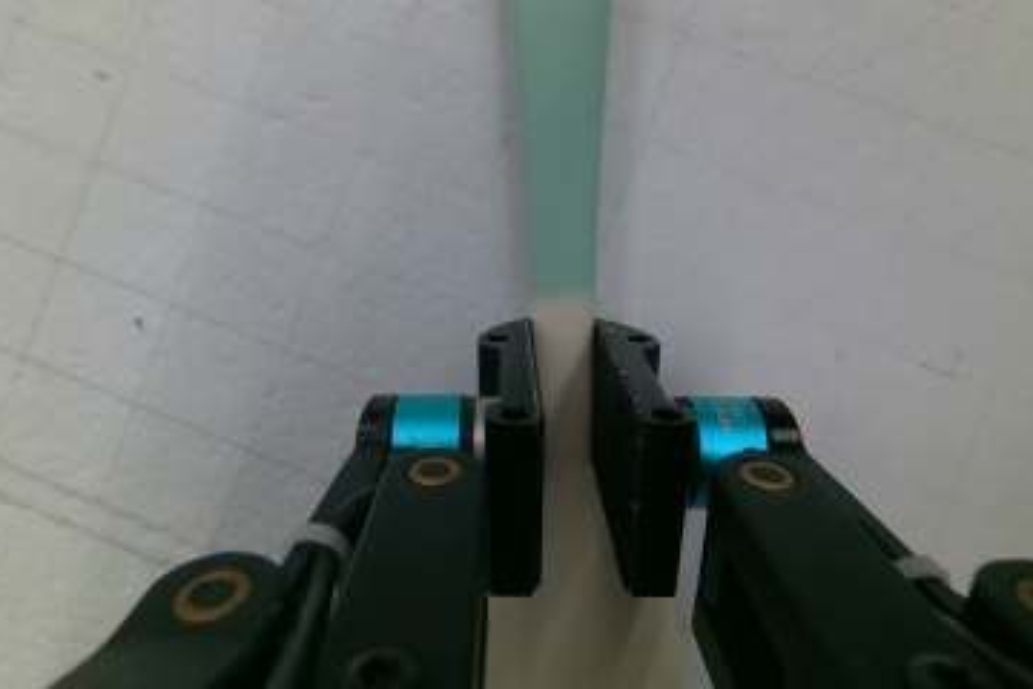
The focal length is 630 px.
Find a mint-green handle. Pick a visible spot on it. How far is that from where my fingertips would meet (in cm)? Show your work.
Where the fingertips would meet: at (555, 385), depth ≈ 11.4 cm
Mint-green handle: at (549, 93), depth ≈ 10.5 cm
Ahead = object depth − fingertip depth = 10.5 − 11.4 = -0.9 cm
Right of the fingertips ≈ -0.2 cm
Down from the fingertips ≈ -5.0 cm
Total distance = √(ahead² + right² + down²) = √((-0.9)² + (-0.2)² + (-5.0)²) = 5.1 cm
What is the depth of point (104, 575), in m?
0.12
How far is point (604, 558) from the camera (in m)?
0.10
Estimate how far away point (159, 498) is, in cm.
11.4
